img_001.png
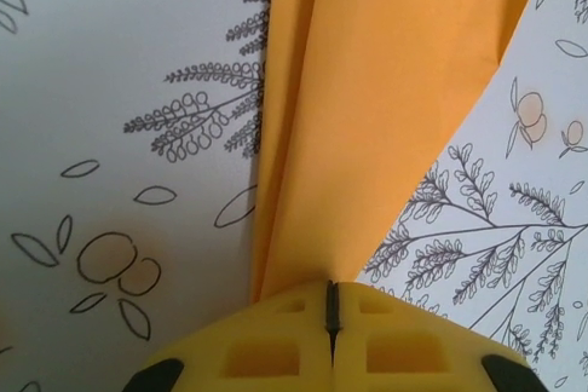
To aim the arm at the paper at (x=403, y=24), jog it 14 mm right and 50 mm up.
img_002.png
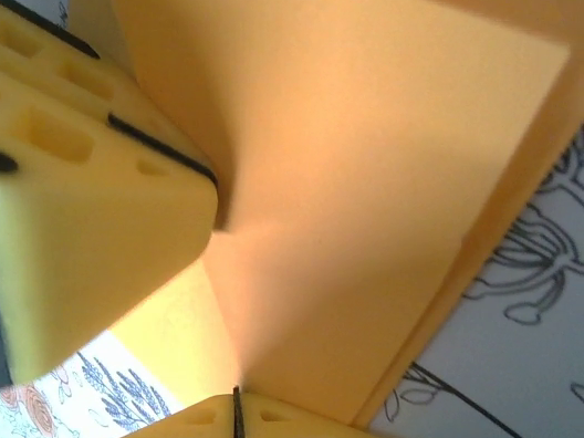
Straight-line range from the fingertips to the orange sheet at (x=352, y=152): 61 mm.
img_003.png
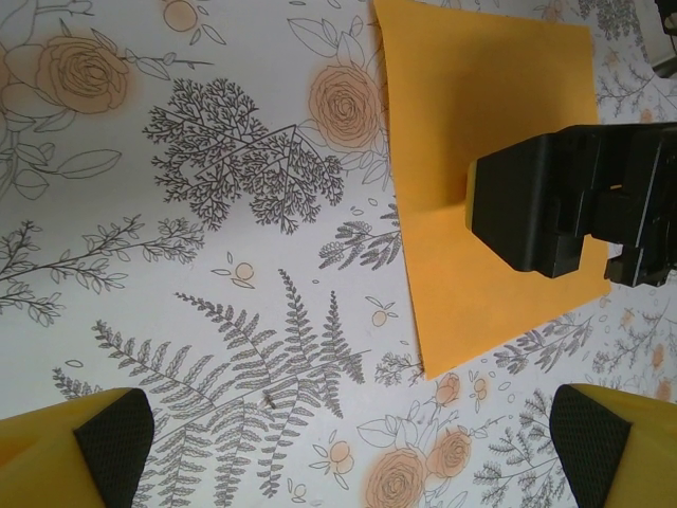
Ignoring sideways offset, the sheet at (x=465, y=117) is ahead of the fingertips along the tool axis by 177 mm.
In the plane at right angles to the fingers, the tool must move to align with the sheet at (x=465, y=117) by 68 mm right and 40 mm up.
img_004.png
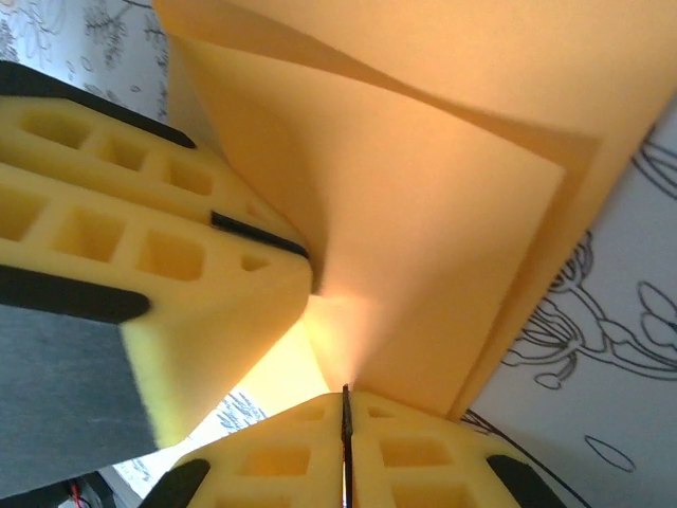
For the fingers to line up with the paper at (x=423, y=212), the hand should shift 12 mm right.
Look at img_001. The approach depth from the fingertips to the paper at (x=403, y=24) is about 25 mm.
